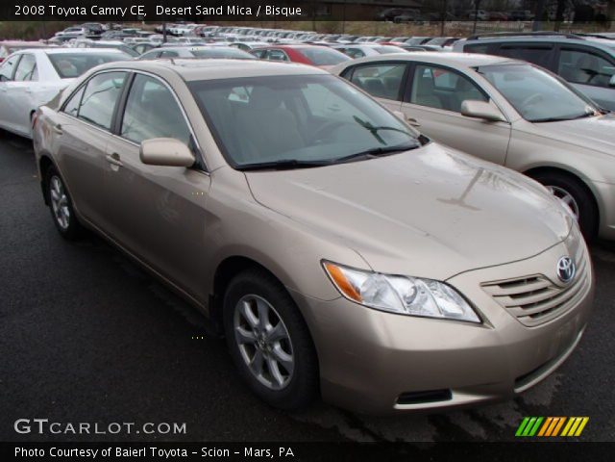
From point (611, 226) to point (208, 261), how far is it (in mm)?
3256

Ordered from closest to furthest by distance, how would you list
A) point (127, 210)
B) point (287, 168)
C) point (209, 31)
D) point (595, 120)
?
point (287, 168), point (127, 210), point (595, 120), point (209, 31)

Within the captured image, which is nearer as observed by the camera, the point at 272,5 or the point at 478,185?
the point at 478,185

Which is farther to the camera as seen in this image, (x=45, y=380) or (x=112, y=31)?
(x=112, y=31)

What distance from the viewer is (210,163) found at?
274 centimetres

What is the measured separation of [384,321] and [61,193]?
11.7 ft

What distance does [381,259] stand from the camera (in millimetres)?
2105

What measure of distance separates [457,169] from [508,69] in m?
2.86

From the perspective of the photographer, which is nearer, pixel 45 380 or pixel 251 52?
pixel 45 380

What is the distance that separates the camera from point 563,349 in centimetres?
234

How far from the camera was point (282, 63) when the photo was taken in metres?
3.72

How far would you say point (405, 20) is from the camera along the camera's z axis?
4784cm

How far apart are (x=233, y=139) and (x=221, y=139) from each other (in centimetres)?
7

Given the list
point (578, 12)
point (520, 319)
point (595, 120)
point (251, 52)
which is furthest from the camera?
point (578, 12)

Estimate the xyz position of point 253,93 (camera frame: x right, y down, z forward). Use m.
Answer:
(-0.32, -0.82, 3.15)

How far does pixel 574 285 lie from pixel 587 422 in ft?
2.22

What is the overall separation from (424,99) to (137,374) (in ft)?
13.5

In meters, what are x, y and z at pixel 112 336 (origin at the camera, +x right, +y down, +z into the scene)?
(-1.18, 0.64, 3.21)

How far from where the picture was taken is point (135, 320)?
3391 millimetres

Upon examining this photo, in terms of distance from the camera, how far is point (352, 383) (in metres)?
2.12

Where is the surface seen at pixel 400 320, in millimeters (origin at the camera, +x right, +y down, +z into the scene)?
(353, 342, 2010)

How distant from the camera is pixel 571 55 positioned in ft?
23.8

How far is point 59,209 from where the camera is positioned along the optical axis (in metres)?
4.63
